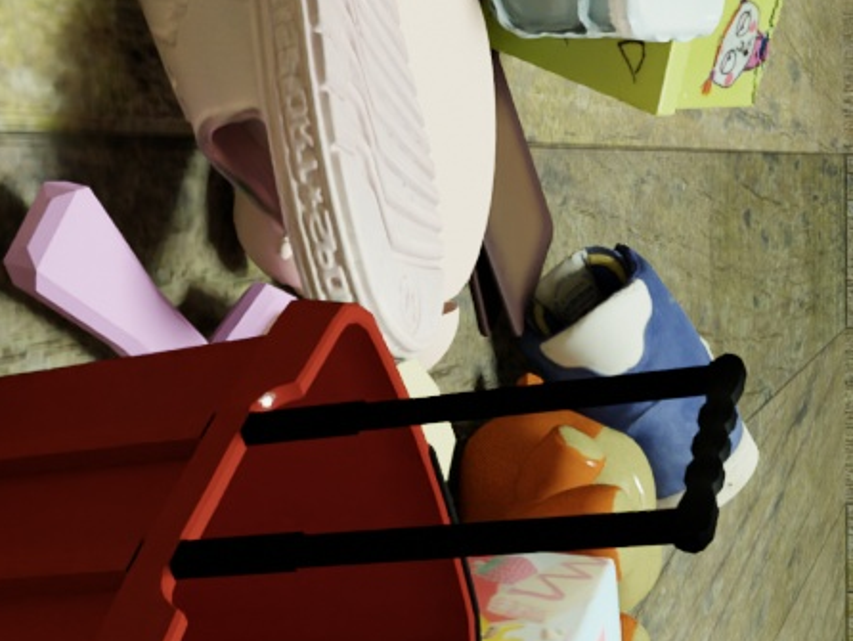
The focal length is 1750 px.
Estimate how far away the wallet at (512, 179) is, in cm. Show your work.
Endpoints: (505, 72), (483, 334)
True span ≈ 12.4 cm
Apparent span = √((505 - 483)² + (334 - 72)²) = 263 px
Distance = focal length × true span / apparent span = 1750 × 12.4 / 263 = 82.5 cm
